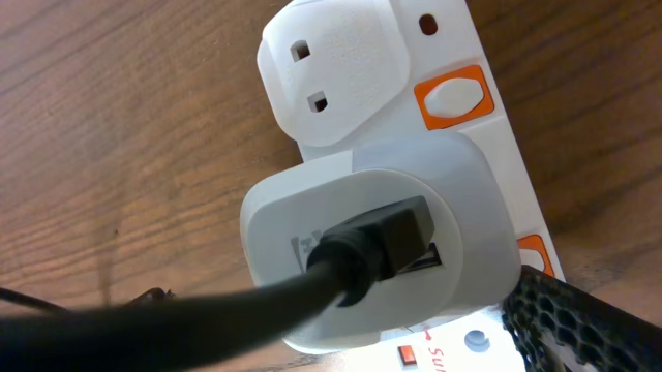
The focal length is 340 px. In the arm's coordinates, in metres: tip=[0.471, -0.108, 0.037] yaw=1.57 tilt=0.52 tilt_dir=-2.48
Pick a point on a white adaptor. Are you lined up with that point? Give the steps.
White adaptor: at (366, 177)
Spot straight below the gripper: (327, 307)
Gap right in the image ≈ 0.014 m
Gap up in the image ≈ 0.037 m
Image right, in the arm's axes = (cos(yaw), sin(yaw)) = (cos(1.57), sin(1.57)) = (0.001, 1.000)
Image up, in the arm's axes = (-sin(yaw), cos(yaw)) = (-1.000, 0.001)
Move = gap right * image right + gap up * image up = 0.014 * (0.001, 1.000) + 0.037 * (-1.000, 0.001) = (-0.037, 0.014) m
New position = tip + move = (0.471, -0.108) + (-0.037, 0.014) = (0.434, -0.094) m
Distance to move = sqrt((-0.037)^2 + 0.014^2) = 0.040 m
Lined up (within 0.02 m)? 0.040 >= 0.02, so no
